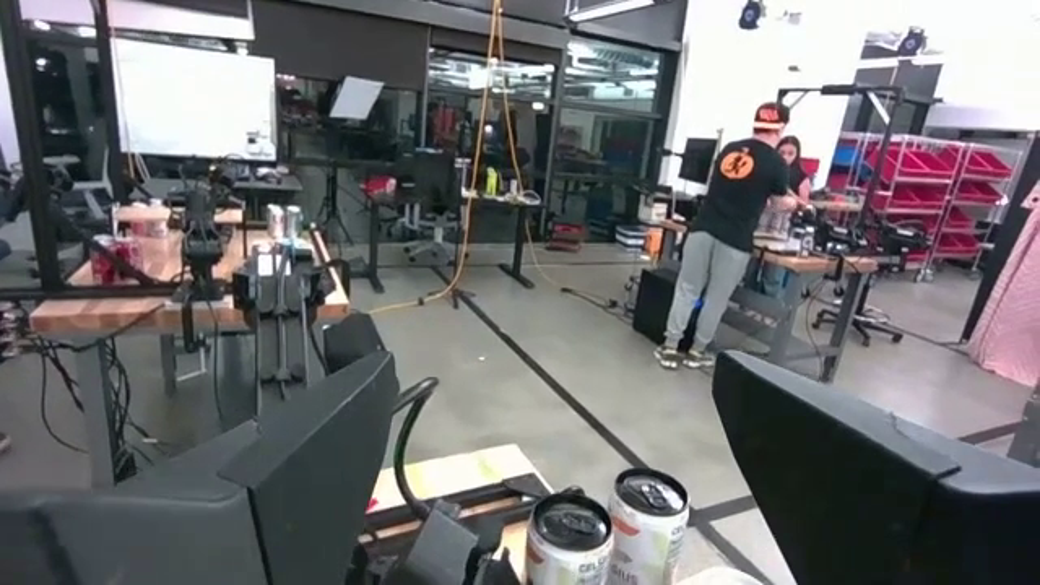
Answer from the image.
Hey, how wide's the lid located at (652, 493)? 51 mm
Measure the can located at (569, 528) to the lid located at (652, 493), straight line. 78 mm
